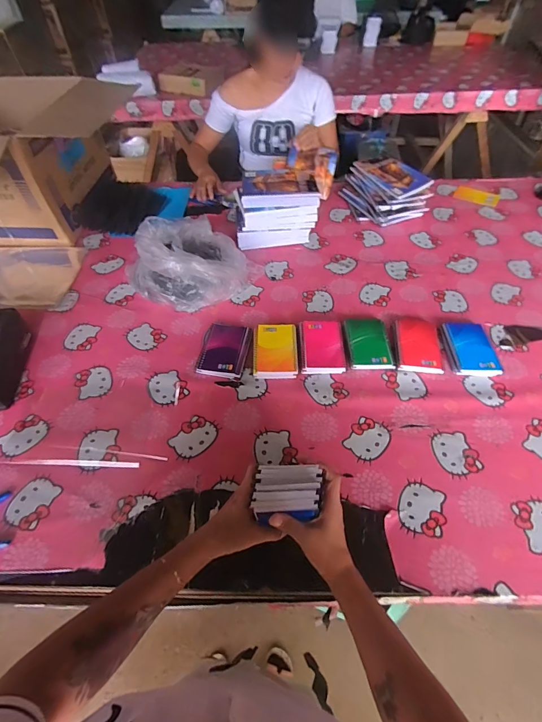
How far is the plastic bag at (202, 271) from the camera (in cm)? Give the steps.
Edges: (127, 269), (261, 269)
Actual size: about 32.8 cm
Size in the image = 261 - 127 = 134 px
Focal length: about 360 px
Distance = focal length * actual size / size in the image = 360 * 32.8 / 134 = 88.1 cm
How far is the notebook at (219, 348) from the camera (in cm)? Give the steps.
Edges: (229, 324), (217, 377)
Actual size: about 11.7 cm
Size in the image = sqrt((229 - 217)^2 + (377 - 324)^2) = 54 px
Distance = focal length * actual size / size in the image = 360 * 11.7 / 54 = 78.0 cm
